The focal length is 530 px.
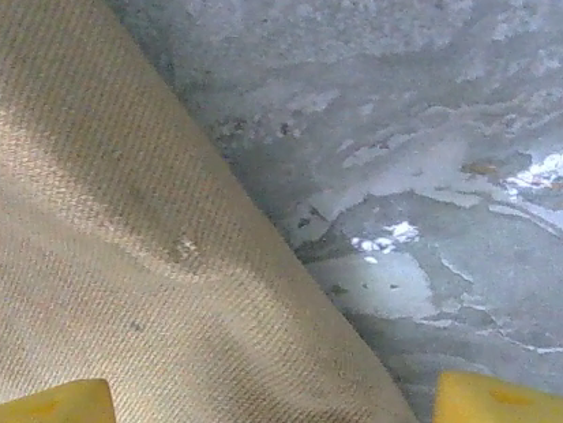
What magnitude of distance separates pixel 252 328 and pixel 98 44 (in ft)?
0.21

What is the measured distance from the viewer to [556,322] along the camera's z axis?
126 millimetres

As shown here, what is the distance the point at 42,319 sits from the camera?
133 mm

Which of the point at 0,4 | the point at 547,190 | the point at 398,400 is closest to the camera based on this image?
the point at 0,4

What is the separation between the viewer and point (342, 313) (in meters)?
0.14

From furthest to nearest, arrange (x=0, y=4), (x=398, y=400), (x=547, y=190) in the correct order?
(x=398, y=400) → (x=547, y=190) → (x=0, y=4)

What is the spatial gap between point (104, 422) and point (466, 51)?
9.3 cm

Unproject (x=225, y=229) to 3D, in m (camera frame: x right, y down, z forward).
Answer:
(-0.011, 0.004, 0.109)

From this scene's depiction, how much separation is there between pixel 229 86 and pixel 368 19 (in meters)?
0.03

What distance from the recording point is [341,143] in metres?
0.11

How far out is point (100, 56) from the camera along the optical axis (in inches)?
3.84

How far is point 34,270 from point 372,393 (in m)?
0.09

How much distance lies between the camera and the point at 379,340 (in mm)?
136

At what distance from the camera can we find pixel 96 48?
9.7 centimetres

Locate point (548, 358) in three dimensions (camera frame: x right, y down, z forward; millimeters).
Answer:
(65, 36, 131)

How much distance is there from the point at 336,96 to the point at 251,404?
0.07m

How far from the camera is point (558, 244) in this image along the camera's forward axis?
116mm

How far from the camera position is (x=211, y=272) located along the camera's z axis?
110 mm

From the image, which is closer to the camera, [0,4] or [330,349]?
[0,4]

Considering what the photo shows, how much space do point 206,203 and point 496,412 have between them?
2.48 inches

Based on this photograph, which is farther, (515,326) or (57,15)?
(515,326)

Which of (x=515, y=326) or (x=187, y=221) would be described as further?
(x=515, y=326)

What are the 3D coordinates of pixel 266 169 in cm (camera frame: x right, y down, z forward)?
(-0.3, -0.9, 11.8)
